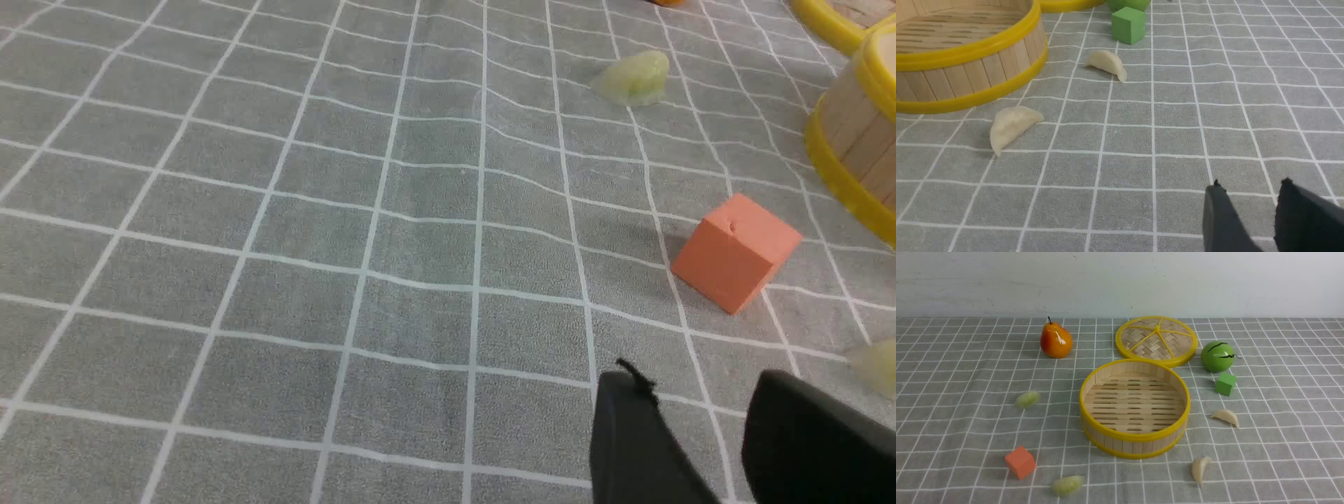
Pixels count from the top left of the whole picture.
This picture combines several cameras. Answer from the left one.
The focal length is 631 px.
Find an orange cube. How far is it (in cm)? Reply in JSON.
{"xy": [734, 252], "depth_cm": 27.5}
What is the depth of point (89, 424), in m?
0.193
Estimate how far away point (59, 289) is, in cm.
22.3
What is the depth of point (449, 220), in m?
0.290
